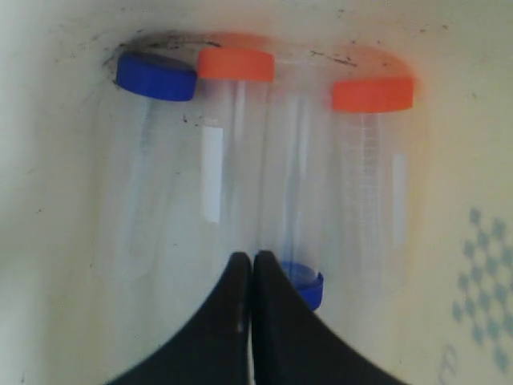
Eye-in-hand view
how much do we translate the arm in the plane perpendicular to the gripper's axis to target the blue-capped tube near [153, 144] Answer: Left by 5.0 centimetres, then up by 1.7 centimetres
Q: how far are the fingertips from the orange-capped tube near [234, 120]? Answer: 9.7 centimetres
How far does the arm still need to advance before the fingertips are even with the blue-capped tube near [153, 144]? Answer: 9.1 centimetres
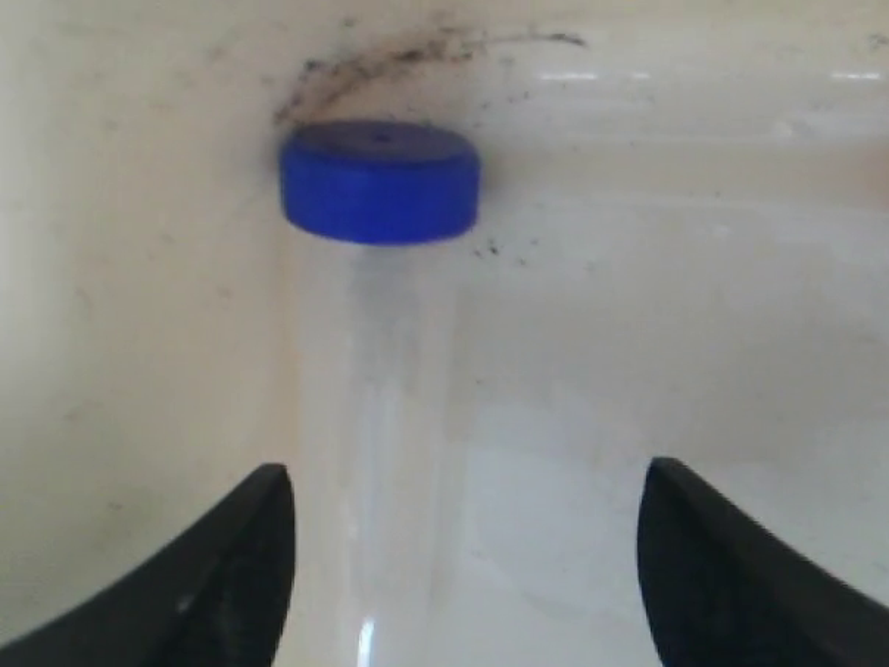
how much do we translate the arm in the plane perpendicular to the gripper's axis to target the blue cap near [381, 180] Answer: Left by 1.3 centimetres, then up by 5.4 centimetres
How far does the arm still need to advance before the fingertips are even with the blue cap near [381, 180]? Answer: 1.0 centimetres
